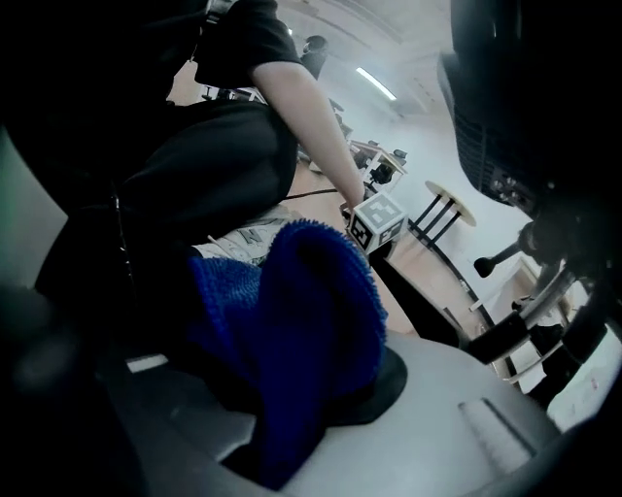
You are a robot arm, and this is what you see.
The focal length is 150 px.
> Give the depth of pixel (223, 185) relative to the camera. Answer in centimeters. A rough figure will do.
15 cm.
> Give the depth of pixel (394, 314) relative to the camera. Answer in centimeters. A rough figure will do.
36 cm.
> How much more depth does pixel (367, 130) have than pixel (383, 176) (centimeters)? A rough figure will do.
64 cm.
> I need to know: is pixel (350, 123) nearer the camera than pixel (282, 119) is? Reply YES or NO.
NO.
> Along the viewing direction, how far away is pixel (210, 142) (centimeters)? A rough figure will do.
11 cm.
